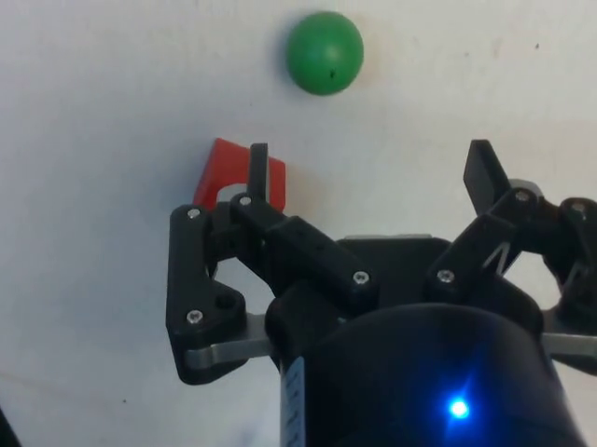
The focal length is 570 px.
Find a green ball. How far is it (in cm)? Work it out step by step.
Location: (324, 51)
Edges: (284, 53), (363, 53)
Size in pixels = 363 - 284 = 79 px
Actual size: about 4.3 cm
Depth = focal length * actual size / size in pixels = 570 * 4.3 / 79 = 31.0 cm
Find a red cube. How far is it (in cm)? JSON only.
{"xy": [224, 172], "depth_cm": 34.6}
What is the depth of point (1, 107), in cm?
36.1
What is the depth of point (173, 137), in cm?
37.5
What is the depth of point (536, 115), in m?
0.370
